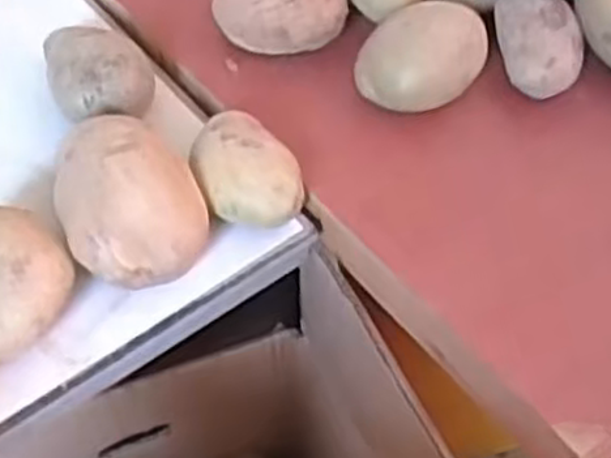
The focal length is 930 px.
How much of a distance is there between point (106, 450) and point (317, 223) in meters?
0.28

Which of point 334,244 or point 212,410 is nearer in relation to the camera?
point 334,244

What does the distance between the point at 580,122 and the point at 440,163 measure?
0.284 ft

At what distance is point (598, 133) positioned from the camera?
0.55 meters

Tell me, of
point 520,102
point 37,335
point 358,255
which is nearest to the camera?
point 37,335

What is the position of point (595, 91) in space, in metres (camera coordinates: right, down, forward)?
(0.170, -0.081, 0.561)

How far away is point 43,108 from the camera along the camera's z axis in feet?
1.87

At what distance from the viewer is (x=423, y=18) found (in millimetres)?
513

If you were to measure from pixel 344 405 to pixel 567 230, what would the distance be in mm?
187

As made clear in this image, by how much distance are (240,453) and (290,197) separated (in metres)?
0.33

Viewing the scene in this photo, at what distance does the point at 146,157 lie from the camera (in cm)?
47.0

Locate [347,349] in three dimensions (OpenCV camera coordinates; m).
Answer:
(0.024, 0.070, 0.547)

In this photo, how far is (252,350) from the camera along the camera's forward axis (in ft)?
2.16

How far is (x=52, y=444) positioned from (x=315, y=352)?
20.1 cm

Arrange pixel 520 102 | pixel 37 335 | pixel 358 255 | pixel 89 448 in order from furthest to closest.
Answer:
pixel 89 448 > pixel 520 102 > pixel 358 255 > pixel 37 335

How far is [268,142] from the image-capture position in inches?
19.77

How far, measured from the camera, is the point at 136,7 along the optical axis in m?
0.61

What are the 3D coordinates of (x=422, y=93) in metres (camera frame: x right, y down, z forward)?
(0.065, -0.076, 0.525)

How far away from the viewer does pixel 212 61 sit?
573 millimetres

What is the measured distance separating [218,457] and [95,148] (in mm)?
355

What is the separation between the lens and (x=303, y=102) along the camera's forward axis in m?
0.55

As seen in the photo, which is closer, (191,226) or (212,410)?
(191,226)
